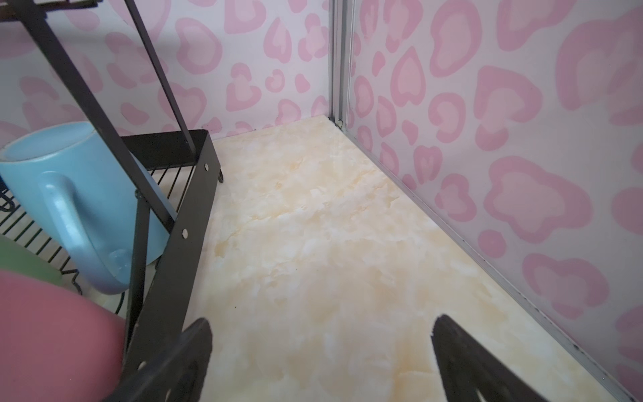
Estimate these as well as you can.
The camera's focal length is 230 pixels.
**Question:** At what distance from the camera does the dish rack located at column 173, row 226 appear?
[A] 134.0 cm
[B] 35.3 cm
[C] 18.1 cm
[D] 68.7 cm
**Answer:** C

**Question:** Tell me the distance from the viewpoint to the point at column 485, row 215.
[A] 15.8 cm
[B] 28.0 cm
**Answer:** B

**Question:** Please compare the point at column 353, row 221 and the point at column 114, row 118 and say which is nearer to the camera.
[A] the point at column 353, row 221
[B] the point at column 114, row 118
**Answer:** A

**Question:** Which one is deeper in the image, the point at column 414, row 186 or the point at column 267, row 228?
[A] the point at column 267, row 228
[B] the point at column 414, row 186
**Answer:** B

